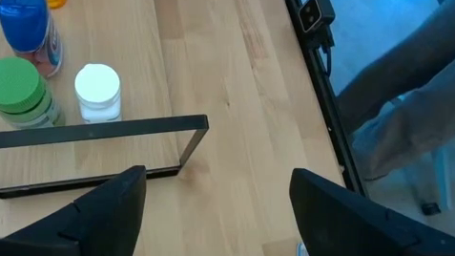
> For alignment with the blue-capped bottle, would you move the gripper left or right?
Left.
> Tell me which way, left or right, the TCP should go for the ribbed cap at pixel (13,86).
Left.
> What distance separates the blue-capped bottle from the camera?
277mm.
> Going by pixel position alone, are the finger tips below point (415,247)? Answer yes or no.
No.
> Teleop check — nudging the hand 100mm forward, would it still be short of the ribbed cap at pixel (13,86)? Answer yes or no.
Yes.
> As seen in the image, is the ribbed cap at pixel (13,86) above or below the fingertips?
Above.
